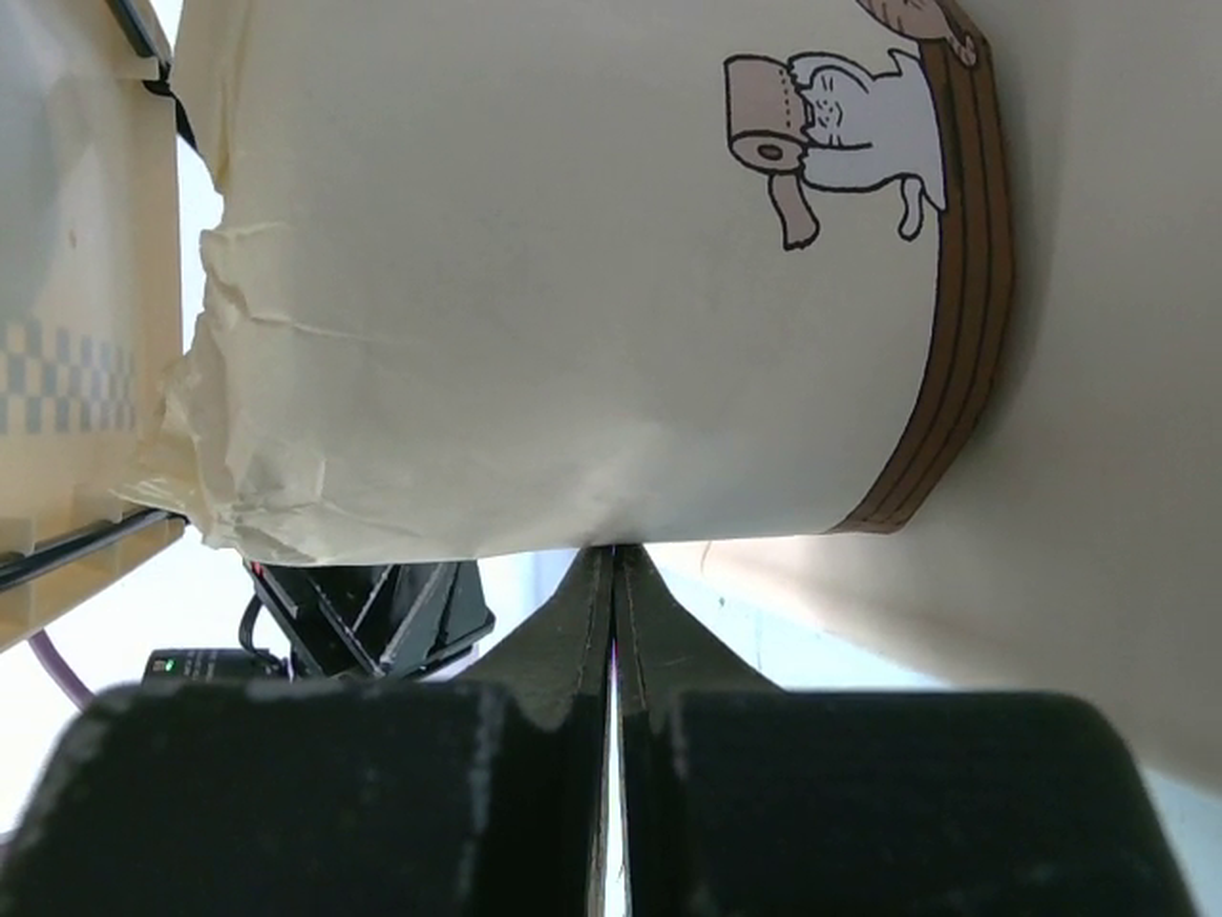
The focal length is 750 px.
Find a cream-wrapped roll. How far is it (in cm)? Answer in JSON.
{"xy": [575, 287], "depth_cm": 10.6}
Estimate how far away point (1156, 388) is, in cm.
11.0
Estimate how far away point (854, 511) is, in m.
0.143
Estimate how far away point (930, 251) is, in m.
0.119
